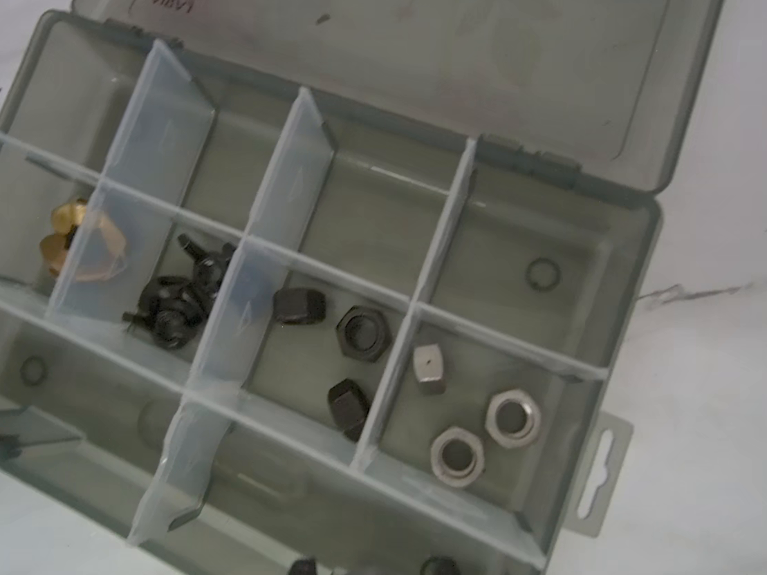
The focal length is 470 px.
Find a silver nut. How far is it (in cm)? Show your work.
Position in the image: (512, 408)
Endpoints: (486, 418), (540, 418)
Span in pixels = 540 - 486 = 54 px
True span ≈ 2.4 cm
Distance = focal length × true span / span in pixels = 470 × 2.4 / 54 = 20.9 cm
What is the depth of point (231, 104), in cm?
24.8
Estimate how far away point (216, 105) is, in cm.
25.3
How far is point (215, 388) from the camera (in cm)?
20.3
